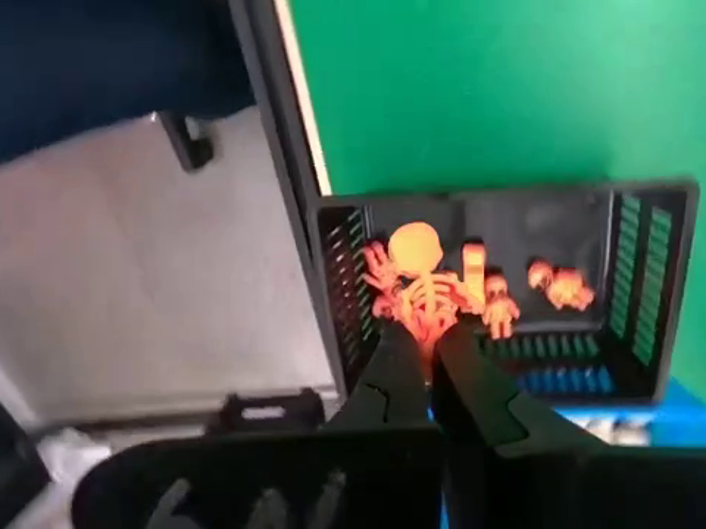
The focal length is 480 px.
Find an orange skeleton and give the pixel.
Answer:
[419,279]

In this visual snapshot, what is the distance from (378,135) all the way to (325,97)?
0.099 ft

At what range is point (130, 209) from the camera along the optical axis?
1.044 meters

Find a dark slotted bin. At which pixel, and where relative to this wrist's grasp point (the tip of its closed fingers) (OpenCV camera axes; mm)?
[642, 294], offset (113, -5, 100)

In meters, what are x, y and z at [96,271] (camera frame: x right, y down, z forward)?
(-0.577, 0.015, 1.127)

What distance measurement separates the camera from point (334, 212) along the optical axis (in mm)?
207

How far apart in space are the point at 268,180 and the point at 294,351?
1.298ft

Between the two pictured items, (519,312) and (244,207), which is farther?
(244,207)

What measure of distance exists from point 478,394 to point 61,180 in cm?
118.0

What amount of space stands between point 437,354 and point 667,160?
0.651 feet

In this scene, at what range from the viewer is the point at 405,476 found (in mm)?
35

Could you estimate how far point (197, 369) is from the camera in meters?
1.179

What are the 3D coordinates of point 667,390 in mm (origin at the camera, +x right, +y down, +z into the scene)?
(155, 62, 221)

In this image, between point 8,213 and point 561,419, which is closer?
point 561,419

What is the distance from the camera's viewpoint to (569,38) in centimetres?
20.5

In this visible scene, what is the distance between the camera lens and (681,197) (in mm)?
173

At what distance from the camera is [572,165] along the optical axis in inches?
8.78

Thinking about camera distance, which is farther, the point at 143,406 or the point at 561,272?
the point at 143,406

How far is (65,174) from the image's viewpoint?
1043mm
